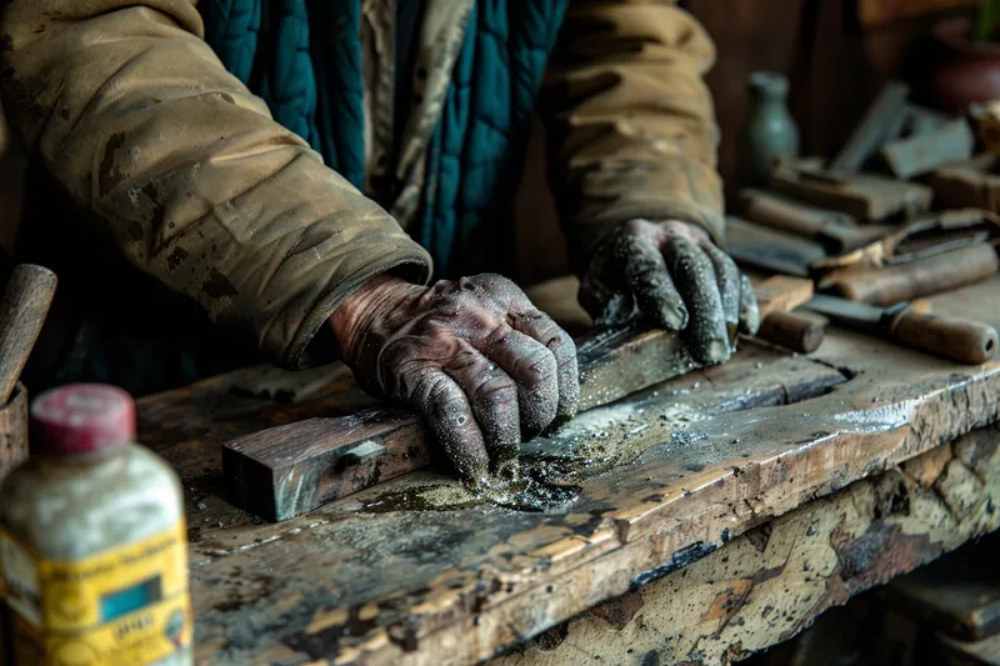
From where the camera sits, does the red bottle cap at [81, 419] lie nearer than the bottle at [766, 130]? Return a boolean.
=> true
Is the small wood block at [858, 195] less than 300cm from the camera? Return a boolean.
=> true
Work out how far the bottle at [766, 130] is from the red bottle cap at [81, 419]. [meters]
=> It comes to 1.093m.
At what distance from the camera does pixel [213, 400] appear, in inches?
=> It's 45.2in away.
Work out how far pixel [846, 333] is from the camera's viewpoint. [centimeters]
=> It's 124.1cm away.
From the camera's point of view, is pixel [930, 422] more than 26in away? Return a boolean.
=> true
